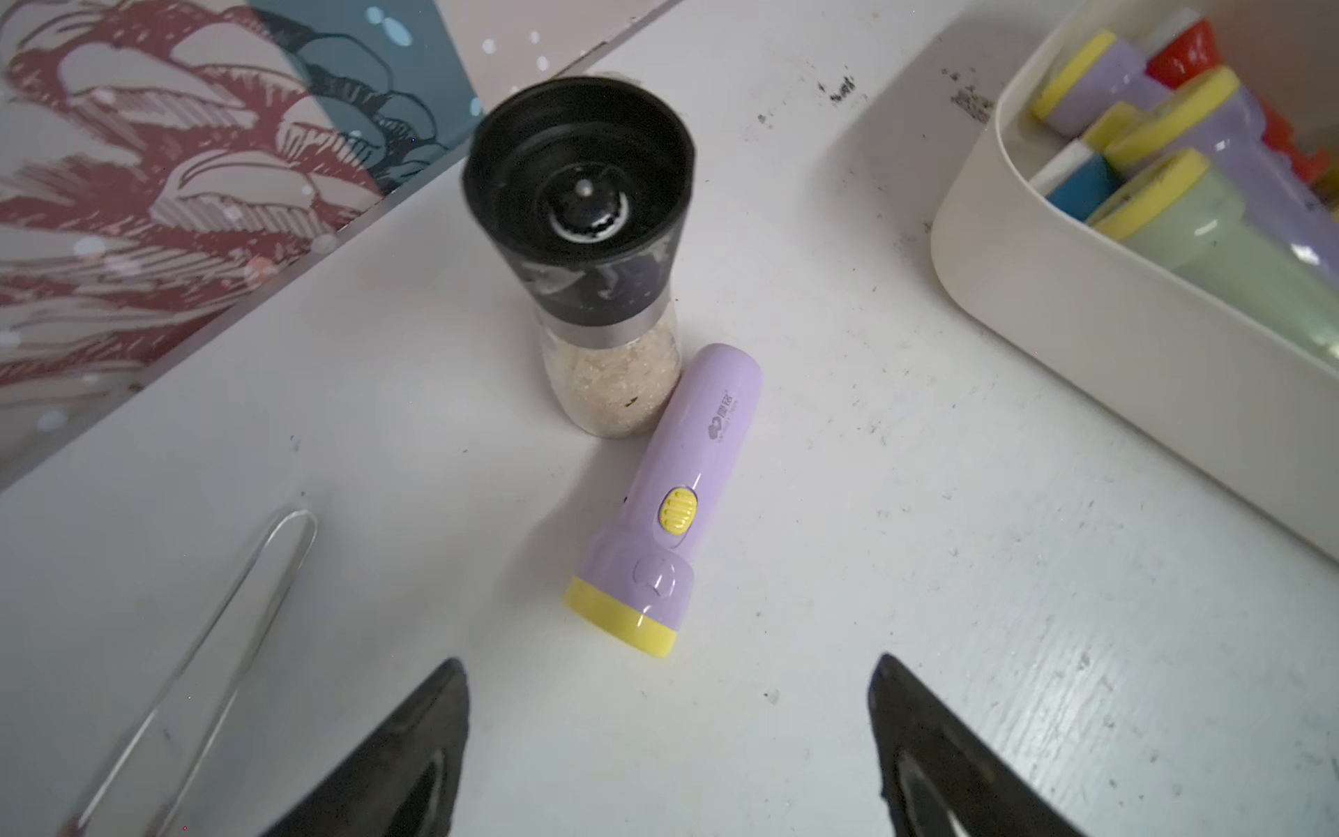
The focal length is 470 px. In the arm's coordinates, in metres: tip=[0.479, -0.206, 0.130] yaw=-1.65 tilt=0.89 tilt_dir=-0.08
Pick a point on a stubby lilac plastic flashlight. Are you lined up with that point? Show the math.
Stubby lilac plastic flashlight: at (630, 591)
Spot straight below the gripper: (666, 658)
Offset right in the picture ≈ -0.013 m
Offset up in the picture ≈ 0.021 m
Picture right, in the arm's axes = (cos(yaw), sin(yaw)) = (cos(-1.65), sin(-1.65)) = (-0.079, -0.997)
Picture up, in the arm's axes = (-sin(yaw), cos(yaw)) = (0.997, -0.079)
Move = offset right · picture right + offset up · picture up = -0.013 · (-0.079, -0.997) + 0.021 · (0.997, -0.079) = (0.022, 0.011) m
Target = tip + move = (0.479, -0.206) + (0.022, 0.011) = (0.501, -0.195) m
Distance to move = √(0.022² + 0.011²) = 0.025 m
Lined up (within 0.02 m)? 0.025 ≥ 0.02, so no
